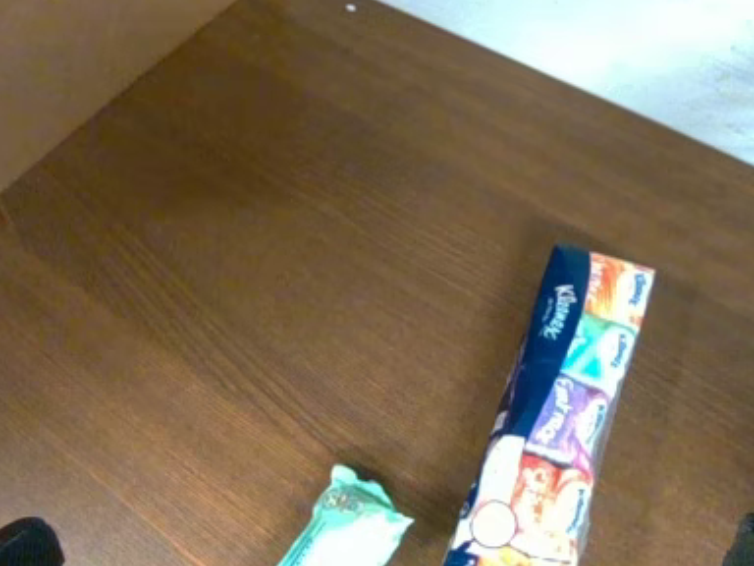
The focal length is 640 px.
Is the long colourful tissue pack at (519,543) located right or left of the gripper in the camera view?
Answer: right
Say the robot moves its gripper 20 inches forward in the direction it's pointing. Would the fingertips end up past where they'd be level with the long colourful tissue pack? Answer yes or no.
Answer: Yes
